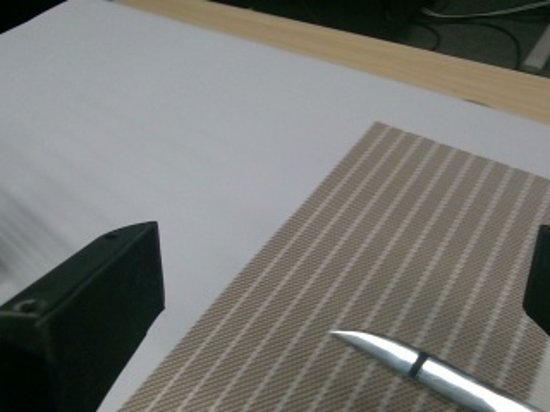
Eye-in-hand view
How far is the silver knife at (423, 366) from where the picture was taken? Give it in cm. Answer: 16.8 centimetres.
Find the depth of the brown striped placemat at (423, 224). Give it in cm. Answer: 21.8 centimetres.
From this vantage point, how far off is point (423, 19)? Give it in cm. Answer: 167.3 centimetres.
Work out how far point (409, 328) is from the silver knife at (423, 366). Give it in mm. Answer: 19 millimetres.
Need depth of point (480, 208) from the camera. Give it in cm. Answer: 21.8 centimetres.
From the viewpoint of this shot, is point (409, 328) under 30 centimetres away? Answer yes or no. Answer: Yes.
